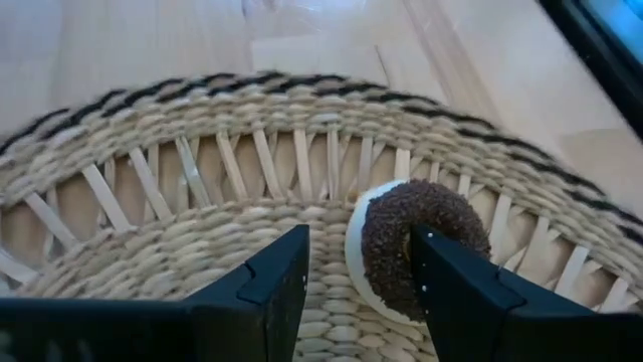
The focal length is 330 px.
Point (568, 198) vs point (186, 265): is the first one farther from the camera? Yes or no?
yes
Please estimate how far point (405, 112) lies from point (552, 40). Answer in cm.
11.8 cm
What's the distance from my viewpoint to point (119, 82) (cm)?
15.4 cm.
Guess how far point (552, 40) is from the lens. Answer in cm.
Roughly 19.3 cm.
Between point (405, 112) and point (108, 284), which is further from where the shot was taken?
Probably point (405, 112).
